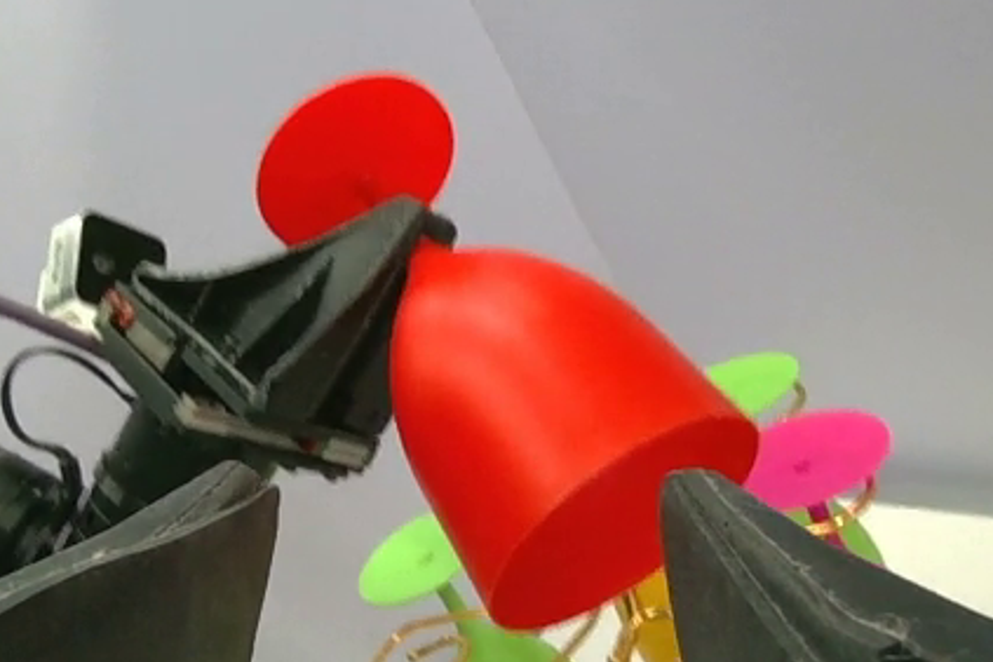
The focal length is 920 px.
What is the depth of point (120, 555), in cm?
9.8
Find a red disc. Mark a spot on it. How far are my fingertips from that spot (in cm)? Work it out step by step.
Where the fingertips would meet: at (464, 484), depth ≈ 14.9 cm
Red disc: at (369, 142), depth ≈ 30.1 cm
Forward = object depth - fingertip depth = 30.1 - 14.9 = 15.2 cm
Right of the fingertips ≈ -3.3 cm
Down from the fingertips ≈ -9.3 cm
Straight-line distance = √(forward² + right² + down²) = √(15.2² + (-3.3)² + (-9.3)²) = 18.1 cm
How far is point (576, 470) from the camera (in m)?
0.20
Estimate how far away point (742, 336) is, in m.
0.95
